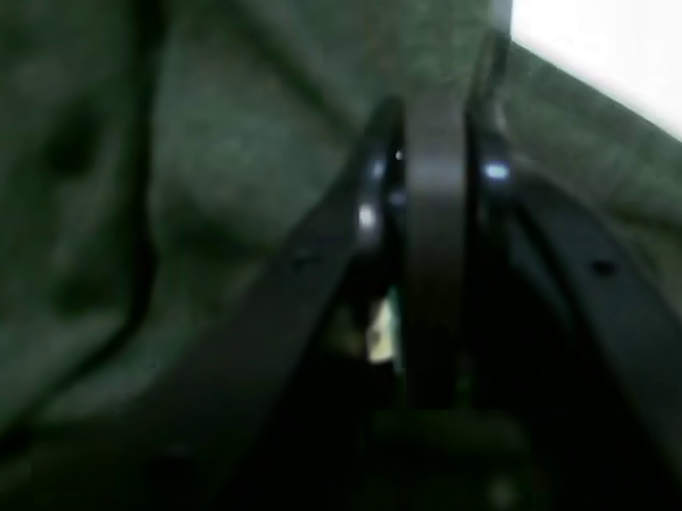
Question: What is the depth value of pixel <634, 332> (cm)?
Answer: 6.9 cm

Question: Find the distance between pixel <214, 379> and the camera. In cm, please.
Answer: 7.1 cm

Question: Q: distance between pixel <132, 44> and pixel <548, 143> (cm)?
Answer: 8.6 cm

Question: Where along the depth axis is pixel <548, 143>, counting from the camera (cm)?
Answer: 12.5 cm

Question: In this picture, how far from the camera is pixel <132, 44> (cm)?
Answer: 15.0 cm

